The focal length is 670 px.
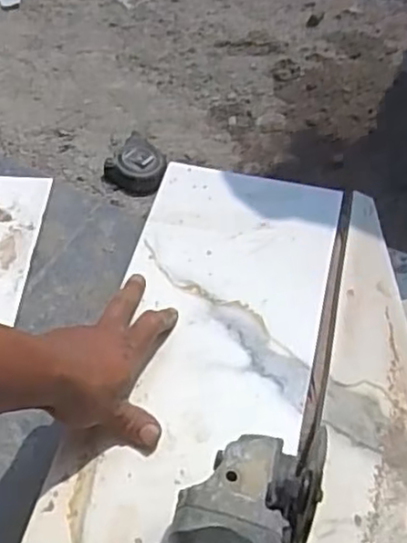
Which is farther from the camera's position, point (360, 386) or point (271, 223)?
point (271, 223)

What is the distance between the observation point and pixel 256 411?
55.5cm

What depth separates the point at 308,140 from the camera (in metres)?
0.912

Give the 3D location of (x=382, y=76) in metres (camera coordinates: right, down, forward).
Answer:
(0.272, -0.296, 1.001)

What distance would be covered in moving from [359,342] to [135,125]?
0.504m

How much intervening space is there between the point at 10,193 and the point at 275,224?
0.333 metres

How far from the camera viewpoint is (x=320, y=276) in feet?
2.058

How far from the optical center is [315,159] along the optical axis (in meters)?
0.889

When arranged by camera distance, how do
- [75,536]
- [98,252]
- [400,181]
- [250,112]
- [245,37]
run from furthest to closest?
1. [245,37]
2. [250,112]
3. [400,181]
4. [98,252]
5. [75,536]

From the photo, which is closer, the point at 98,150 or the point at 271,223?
the point at 271,223

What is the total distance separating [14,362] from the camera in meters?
0.415

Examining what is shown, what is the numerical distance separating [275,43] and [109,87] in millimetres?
293

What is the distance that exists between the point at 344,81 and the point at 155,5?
0.412 metres

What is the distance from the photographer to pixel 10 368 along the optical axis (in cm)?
41.1

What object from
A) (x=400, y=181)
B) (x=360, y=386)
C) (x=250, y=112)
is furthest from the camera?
(x=250, y=112)

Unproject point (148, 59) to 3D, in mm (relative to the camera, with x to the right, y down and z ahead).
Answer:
(-89, -342, 1068)

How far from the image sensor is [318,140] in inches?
35.97

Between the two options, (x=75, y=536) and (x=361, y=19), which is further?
(x=361, y=19)

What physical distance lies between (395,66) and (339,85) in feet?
0.357

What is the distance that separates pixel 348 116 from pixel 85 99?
385 millimetres

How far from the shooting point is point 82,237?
2.520 ft

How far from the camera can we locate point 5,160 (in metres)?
0.856

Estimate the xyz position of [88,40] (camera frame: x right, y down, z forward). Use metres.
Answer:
(-0.191, -0.385, 1.102)
